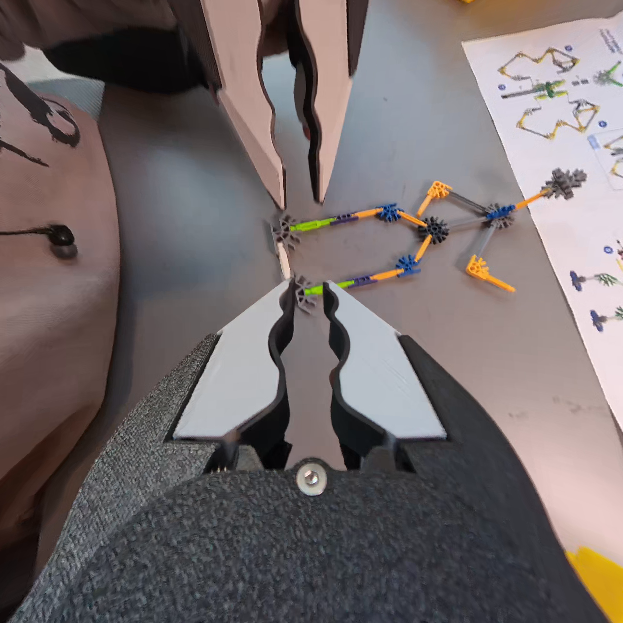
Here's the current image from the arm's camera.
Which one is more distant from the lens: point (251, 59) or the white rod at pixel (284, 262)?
The white rod at pixel (284, 262)
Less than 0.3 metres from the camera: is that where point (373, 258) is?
Yep
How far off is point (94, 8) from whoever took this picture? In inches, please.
7.4 inches
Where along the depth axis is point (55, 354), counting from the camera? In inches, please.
5.8 inches
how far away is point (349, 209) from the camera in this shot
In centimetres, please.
21.3 centimetres
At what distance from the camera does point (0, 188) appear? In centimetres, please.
13.5 centimetres
